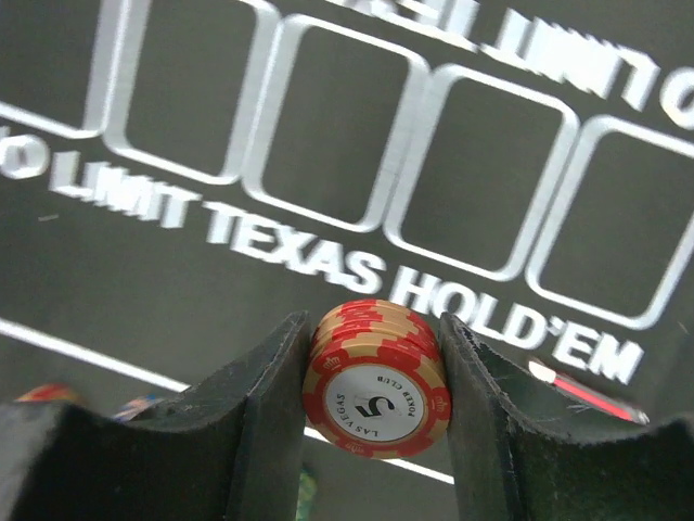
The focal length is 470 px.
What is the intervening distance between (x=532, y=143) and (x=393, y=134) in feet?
0.231

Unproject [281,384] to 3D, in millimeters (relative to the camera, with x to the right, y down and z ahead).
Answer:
(-14, 26, 100)

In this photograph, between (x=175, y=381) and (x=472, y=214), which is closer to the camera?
(x=472, y=214)

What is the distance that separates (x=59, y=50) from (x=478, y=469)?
284mm

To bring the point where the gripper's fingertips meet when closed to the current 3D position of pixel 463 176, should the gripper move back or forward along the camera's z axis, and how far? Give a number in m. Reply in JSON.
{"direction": "forward", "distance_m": 0.091}

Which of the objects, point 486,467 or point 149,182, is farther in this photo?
point 149,182

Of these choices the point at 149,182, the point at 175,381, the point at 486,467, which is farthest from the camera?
the point at 175,381

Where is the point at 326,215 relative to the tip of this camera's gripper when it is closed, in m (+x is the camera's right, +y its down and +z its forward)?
(-0.019, -0.052, 0.106)

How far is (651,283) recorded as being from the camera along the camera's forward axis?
0.235 m

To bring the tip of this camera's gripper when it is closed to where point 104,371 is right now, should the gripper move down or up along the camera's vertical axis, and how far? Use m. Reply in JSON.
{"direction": "down", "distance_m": 0.039}

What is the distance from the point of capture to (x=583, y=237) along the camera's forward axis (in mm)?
236

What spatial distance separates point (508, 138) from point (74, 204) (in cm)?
23.8

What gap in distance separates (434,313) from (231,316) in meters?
0.115

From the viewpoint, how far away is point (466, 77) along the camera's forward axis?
0.228 meters

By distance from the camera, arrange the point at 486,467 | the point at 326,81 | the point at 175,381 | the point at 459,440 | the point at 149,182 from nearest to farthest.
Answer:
the point at 486,467, the point at 459,440, the point at 326,81, the point at 149,182, the point at 175,381

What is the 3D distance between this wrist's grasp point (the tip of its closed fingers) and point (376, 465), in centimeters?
16.5

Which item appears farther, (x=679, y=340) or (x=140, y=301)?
(x=140, y=301)

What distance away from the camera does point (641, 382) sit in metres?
0.247

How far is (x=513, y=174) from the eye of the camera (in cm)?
23.5

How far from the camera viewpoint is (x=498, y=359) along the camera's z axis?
102 millimetres

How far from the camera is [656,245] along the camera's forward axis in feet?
0.758

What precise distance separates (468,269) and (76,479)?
22.6 centimetres

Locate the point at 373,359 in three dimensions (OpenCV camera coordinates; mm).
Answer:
(7, 25, 120)

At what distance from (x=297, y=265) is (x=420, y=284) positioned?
2.67 inches

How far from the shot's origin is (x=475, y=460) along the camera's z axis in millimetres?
94

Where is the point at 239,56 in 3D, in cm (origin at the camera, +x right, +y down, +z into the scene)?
(-5.4, -10.3, 24.3)

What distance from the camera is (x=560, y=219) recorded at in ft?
0.773
